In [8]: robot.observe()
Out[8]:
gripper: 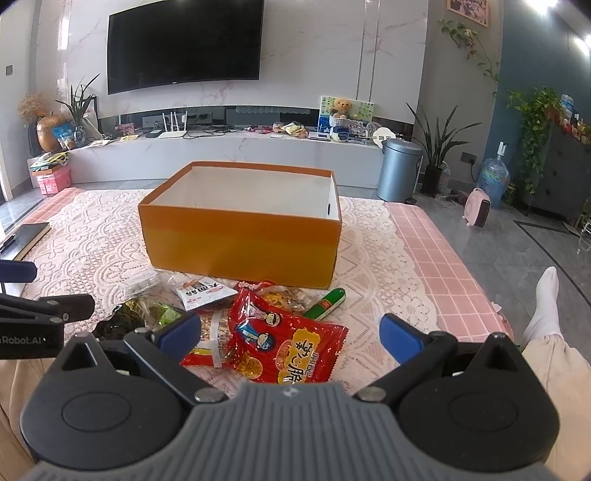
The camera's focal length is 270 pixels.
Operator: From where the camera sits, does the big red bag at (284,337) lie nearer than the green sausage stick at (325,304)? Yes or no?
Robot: Yes
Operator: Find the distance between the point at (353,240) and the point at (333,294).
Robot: Roughly 188 millimetres
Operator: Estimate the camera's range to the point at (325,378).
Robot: Roughly 273 millimetres
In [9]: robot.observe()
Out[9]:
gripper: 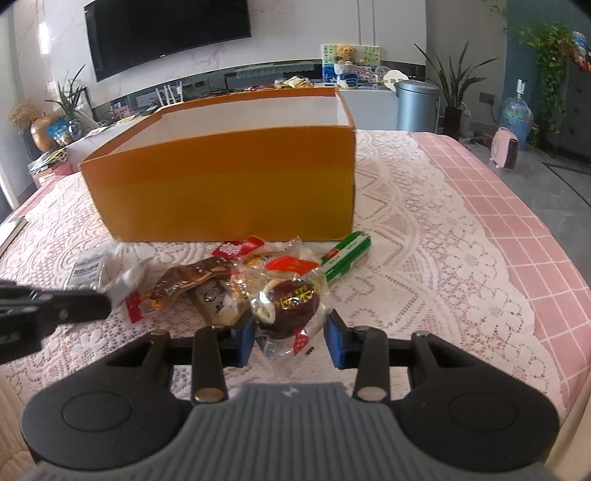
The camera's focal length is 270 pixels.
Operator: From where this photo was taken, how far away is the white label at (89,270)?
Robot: Roughly 245 millimetres
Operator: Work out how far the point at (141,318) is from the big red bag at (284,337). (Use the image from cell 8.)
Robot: Roughly 191 millimetres
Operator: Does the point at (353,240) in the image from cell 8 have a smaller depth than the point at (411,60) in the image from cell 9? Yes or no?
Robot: Yes
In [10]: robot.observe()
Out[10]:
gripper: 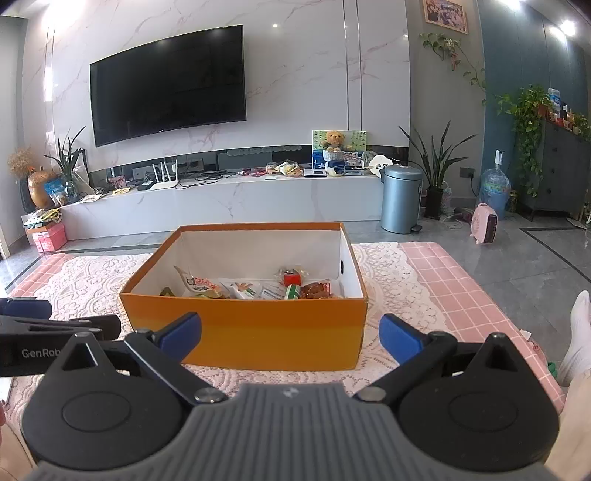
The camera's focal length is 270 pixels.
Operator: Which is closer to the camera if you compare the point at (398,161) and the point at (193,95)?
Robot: The point at (193,95)
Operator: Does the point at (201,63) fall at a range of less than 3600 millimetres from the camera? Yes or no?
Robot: Yes
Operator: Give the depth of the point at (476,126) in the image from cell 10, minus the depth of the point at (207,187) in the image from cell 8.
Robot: 1228 millimetres
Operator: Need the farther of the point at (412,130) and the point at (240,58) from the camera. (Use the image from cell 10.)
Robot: The point at (412,130)
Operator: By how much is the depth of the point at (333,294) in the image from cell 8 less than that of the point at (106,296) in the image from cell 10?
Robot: 94 millimetres
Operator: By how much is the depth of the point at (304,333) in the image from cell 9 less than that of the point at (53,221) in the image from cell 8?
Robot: 412 millimetres
